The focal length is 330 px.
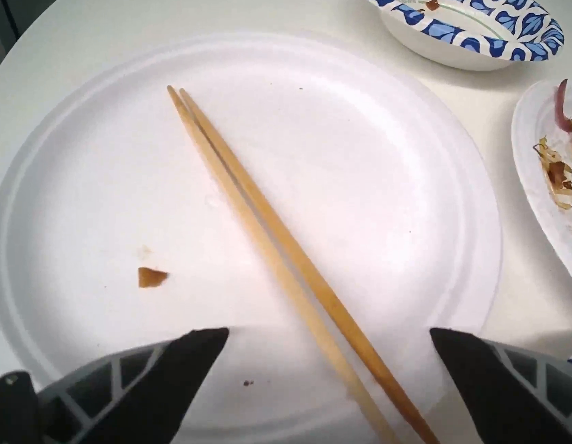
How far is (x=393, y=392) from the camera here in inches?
4.39

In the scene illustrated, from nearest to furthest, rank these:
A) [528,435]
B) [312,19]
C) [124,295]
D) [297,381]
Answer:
[528,435]
[297,381]
[124,295]
[312,19]

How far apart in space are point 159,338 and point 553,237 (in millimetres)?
186

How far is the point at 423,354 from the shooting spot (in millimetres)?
116

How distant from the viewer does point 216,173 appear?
182mm

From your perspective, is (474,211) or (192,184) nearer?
(474,211)

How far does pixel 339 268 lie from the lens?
151mm

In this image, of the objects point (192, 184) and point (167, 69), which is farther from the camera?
point (167, 69)

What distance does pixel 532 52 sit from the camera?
0.195m

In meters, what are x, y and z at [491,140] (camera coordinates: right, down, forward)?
(0.134, -0.056, 0.202)

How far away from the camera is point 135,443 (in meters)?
0.069

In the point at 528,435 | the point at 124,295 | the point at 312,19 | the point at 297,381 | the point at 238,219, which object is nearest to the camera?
the point at 528,435

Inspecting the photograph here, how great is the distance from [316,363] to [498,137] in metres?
0.189

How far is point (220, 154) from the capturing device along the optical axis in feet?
0.612

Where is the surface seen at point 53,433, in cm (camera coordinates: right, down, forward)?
(-4.9, 4.2, 5.9)

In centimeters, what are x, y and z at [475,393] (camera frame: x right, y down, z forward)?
(5.0, 4.6, 7.7)

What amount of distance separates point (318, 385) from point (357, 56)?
200mm

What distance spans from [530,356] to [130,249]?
0.161 m

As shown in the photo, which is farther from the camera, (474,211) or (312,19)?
(312,19)

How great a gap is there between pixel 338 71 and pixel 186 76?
100 millimetres

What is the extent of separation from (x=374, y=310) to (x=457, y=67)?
207mm

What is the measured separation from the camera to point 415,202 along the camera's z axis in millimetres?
173

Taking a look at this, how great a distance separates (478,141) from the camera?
200 mm
